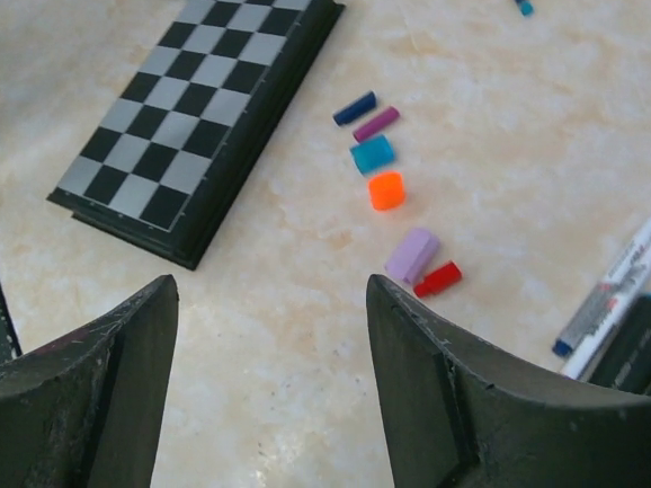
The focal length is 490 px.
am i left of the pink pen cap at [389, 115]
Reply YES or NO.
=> YES
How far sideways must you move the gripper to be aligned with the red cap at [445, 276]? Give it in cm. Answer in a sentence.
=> The sideways correction needed to align the end effector with the red cap at [445, 276] is 11.6 centimeters right.
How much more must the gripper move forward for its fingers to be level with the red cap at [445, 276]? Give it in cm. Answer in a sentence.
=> Counting only the direction the gripper points, the red cap at [445, 276] is ahead of the jaw tips by 10.8 centimeters.
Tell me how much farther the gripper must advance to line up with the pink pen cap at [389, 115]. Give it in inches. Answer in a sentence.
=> In the gripper's forward direction, the gap from the tips to the pink pen cap at [389, 115] measures 10.1 inches.
